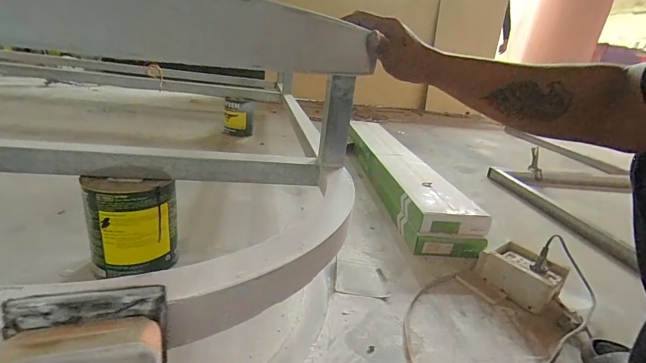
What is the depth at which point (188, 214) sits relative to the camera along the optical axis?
2.856 ft

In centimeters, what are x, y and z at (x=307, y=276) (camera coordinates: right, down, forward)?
(-1.9, 11.9, 40.5)

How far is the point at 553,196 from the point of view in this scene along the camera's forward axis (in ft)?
4.667

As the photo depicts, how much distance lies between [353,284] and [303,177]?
266 mm

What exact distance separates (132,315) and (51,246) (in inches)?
25.57

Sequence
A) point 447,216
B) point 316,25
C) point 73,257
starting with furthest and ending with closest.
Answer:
point 447,216 > point 73,257 > point 316,25

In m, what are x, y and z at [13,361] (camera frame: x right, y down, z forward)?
(-0.195, 0.113, 0.203)

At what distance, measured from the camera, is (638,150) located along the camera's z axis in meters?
0.374

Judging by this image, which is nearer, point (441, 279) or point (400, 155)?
point (441, 279)

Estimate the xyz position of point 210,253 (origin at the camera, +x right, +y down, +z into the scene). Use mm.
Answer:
(-268, 171, 767)

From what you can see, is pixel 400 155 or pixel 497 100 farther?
pixel 400 155

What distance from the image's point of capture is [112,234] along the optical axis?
1.964ft

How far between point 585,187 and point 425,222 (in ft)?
3.848

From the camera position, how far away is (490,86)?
42.1cm

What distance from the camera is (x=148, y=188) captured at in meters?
0.611

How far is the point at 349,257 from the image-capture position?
821mm

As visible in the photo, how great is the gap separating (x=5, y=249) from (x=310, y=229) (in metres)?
0.723

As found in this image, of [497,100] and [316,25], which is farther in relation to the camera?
[497,100]

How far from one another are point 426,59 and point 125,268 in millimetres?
649

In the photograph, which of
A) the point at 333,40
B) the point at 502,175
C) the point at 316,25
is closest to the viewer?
the point at 316,25

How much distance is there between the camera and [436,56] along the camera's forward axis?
1.403 feet

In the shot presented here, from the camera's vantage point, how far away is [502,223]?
1154mm

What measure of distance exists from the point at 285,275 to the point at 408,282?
474 millimetres
